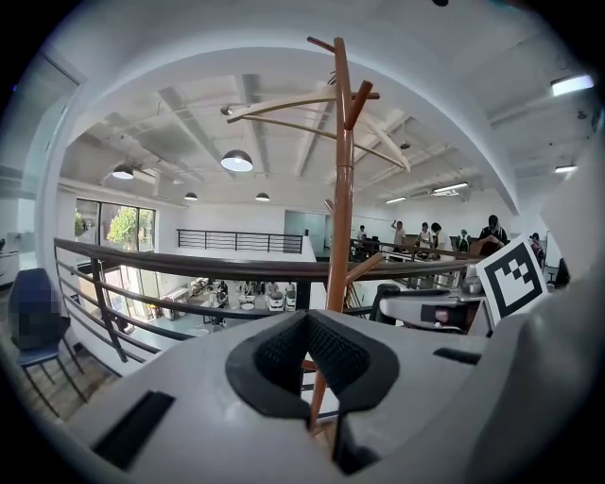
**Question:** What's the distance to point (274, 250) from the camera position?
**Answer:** ~639 cm

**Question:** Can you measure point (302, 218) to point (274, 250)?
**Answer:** ~196 cm

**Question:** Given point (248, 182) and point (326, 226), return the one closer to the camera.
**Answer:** Point (248, 182)

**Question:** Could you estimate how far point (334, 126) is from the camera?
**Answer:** ~294 cm

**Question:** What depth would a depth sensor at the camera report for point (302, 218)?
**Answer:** ~665 cm

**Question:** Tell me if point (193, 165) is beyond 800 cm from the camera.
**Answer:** No

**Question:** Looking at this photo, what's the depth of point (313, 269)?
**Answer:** ~57 cm

